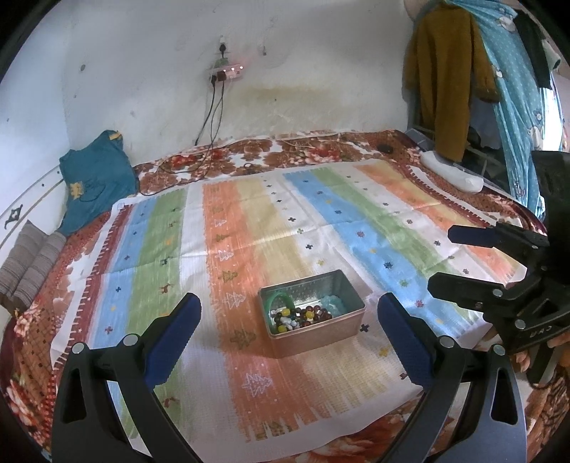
What's the depth to the tin seen at (321, 331)? Use inches. About 10.9 inches from the camera.
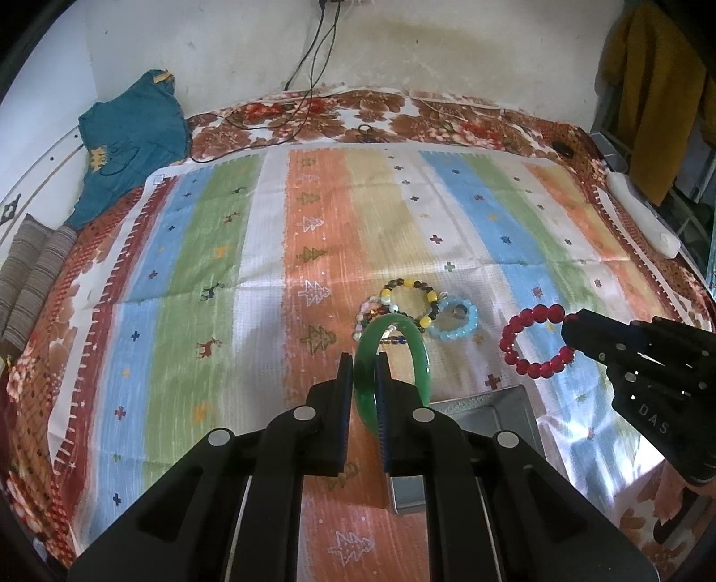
What's the depth to the point at (527, 258)? Use inches. About 16.1 inches from the camera.
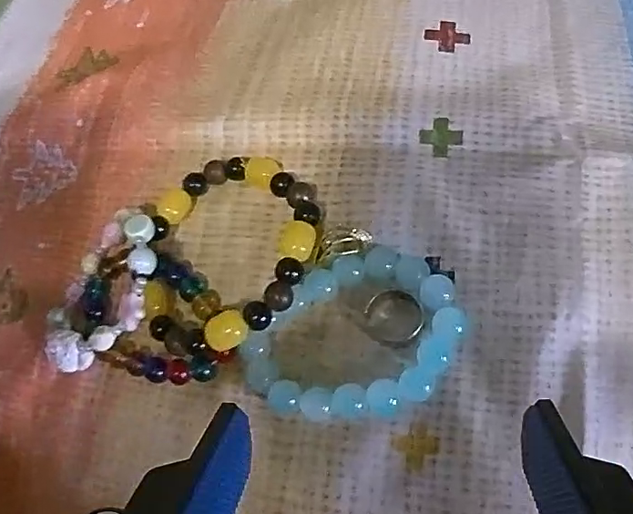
What's the depth to the point at (602, 118)? Use inches. About 7.9 inches from the camera.
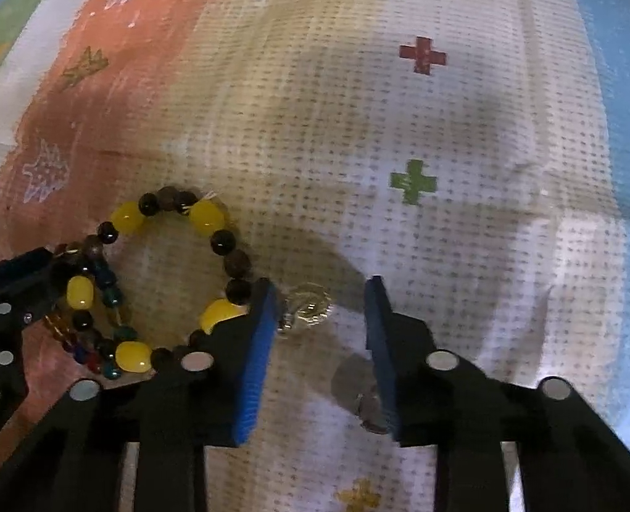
What's the depth to the point at (15, 91)? Use inches. About 7.1 inches from the camera.
